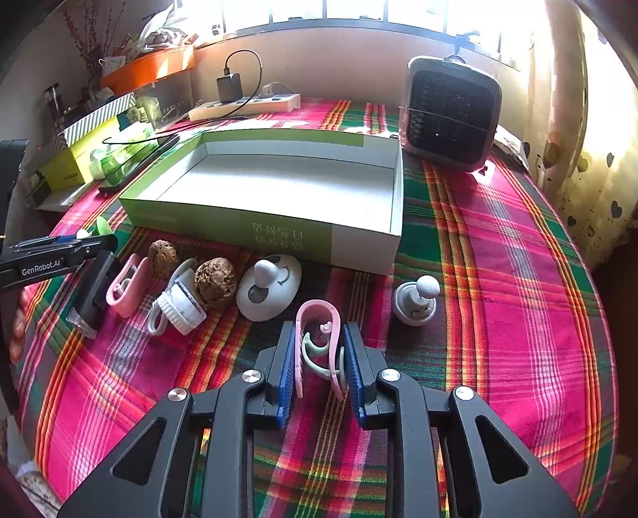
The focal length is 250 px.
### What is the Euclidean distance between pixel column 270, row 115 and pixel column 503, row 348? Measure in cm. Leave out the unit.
47.2

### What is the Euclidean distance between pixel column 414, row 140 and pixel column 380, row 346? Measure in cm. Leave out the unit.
23.7

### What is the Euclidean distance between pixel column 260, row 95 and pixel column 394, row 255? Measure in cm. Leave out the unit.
46.6

